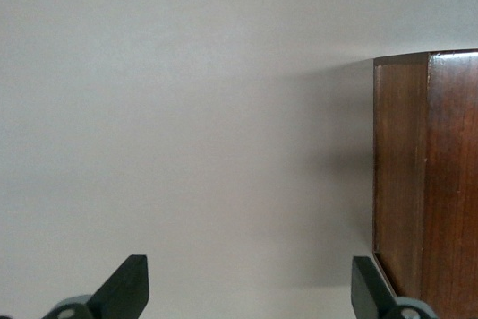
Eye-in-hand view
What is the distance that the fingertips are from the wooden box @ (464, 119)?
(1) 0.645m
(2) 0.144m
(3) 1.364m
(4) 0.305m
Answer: 4
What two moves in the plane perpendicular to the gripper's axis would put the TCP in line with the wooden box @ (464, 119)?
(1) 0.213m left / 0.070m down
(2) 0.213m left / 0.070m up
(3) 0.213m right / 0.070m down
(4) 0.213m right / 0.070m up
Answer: 4
